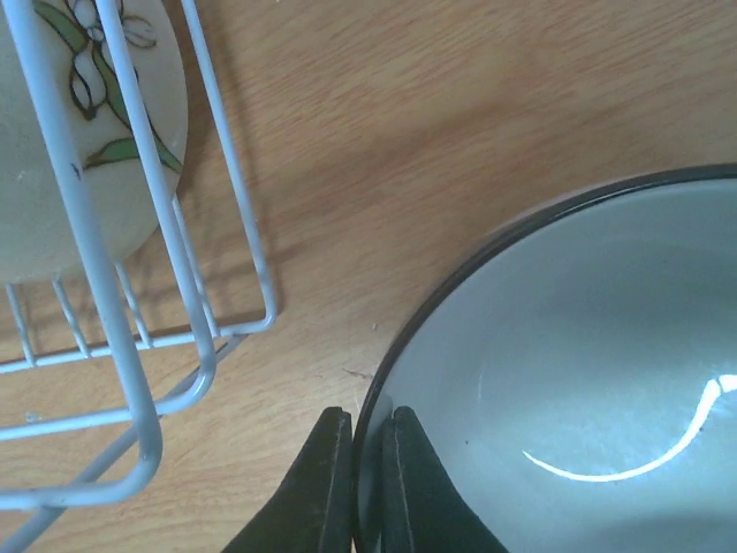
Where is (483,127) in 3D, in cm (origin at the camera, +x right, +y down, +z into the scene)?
(3.4, -4.2, 12.9)

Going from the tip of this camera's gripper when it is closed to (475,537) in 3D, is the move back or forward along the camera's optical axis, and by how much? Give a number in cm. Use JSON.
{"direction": "back", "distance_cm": 4.5}

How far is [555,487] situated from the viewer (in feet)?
0.43

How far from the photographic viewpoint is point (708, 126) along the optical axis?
4.57 inches

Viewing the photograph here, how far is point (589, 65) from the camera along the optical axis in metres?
0.12

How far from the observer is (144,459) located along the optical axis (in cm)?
7.3

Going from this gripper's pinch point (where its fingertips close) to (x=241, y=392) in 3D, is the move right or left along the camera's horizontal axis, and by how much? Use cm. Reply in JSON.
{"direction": "left", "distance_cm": 4.5}

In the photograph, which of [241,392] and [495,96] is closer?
[495,96]

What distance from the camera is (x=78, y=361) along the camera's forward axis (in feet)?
0.59

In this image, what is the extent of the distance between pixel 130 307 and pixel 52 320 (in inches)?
1.65

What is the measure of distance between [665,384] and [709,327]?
0.065 ft

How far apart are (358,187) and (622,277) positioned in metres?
0.08

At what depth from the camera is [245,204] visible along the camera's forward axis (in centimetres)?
14.7

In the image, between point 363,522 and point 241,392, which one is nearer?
point 363,522

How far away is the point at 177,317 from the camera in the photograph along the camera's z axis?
6.45 inches

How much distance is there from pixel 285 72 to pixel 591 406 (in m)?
0.14

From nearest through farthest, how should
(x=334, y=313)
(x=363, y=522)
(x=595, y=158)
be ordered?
(x=363, y=522)
(x=595, y=158)
(x=334, y=313)

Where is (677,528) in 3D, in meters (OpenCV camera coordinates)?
(0.088, 0.072, 0.126)

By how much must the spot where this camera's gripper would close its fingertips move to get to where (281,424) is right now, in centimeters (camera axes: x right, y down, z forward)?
(-3.0, 2.0, 6.4)

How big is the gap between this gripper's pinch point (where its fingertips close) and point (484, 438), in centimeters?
5.0

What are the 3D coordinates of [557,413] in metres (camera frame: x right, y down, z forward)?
(0.056, 0.041, 0.132)

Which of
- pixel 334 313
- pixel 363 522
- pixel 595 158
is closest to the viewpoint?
pixel 363 522

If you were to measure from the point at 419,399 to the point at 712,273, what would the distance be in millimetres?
79

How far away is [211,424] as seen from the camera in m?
0.17

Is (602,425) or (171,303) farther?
(171,303)

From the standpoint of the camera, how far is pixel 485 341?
0.13 metres

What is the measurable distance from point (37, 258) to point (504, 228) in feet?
0.40
